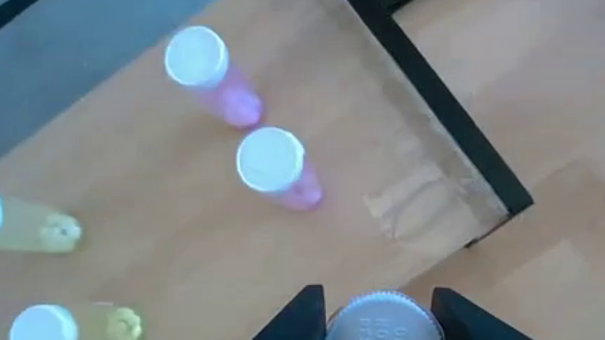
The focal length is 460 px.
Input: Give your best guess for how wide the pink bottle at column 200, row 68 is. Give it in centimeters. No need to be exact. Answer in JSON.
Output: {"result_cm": 2}
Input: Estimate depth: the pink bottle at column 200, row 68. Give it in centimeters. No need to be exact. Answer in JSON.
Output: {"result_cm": 19}
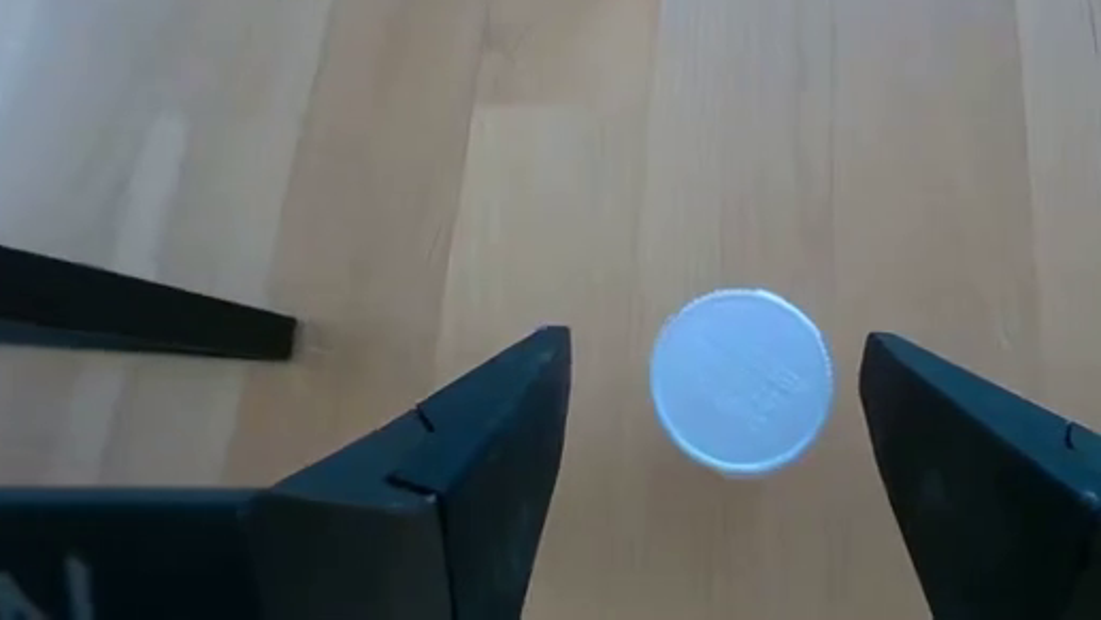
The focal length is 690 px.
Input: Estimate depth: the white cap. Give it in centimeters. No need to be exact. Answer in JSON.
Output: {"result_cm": 10}
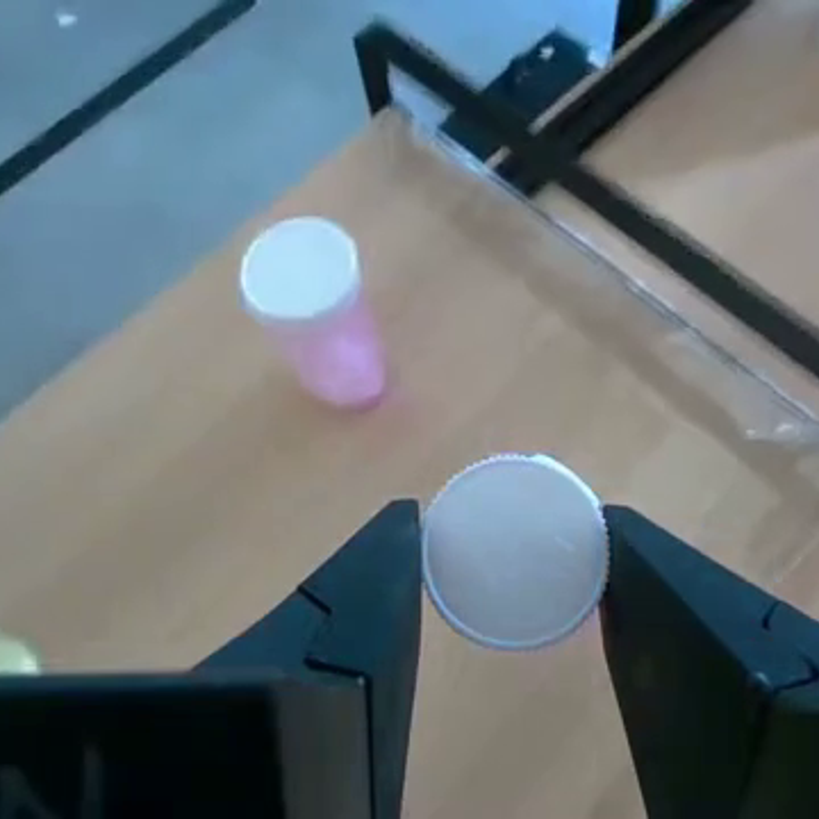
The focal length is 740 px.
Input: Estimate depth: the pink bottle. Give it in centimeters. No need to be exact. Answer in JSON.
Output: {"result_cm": 16}
